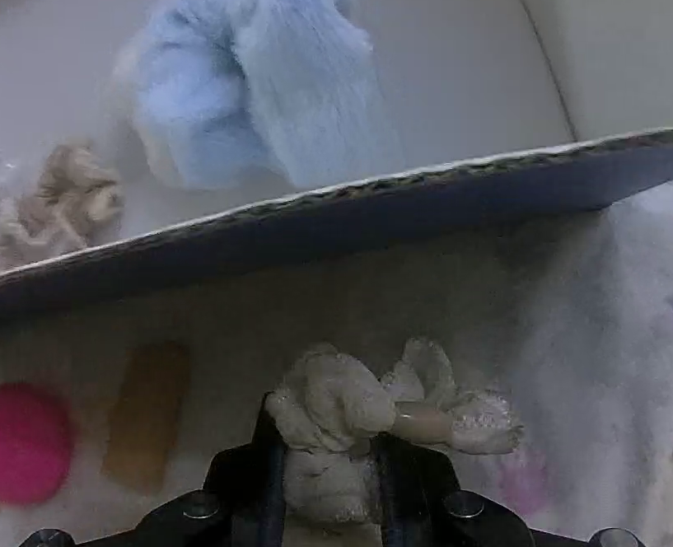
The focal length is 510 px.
1. Tell me how far it is between the grey plush at (336, 412) and point (46, 394). Answer in cm.
13.7
2. Estimate the distance between the camera and the grey plush at (336, 412). Answer in cm.
10.0
3. Find the distance between point (91, 318) and the camera. Answer in cm.
18.8
4. depth from camera for point (562, 109)
Answer in cm.
16.5
5. If I'm looking through this camera, how far away is point (345, 406)? Answer in cm.
9.9
